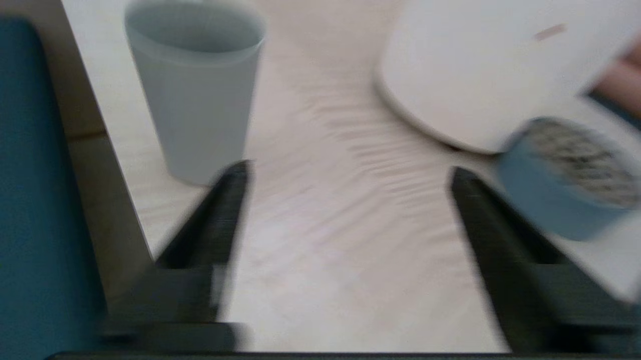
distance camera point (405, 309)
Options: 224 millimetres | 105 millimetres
224 millimetres
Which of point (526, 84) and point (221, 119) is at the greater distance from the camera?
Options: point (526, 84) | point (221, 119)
point (526, 84)
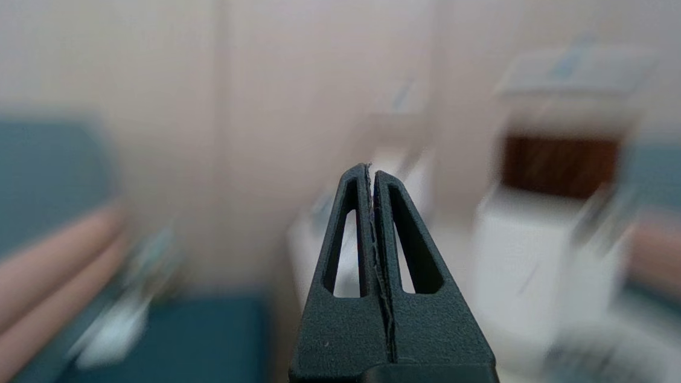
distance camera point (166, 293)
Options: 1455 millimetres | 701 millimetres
1455 millimetres
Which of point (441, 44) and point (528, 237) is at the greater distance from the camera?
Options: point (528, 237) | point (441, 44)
point (441, 44)
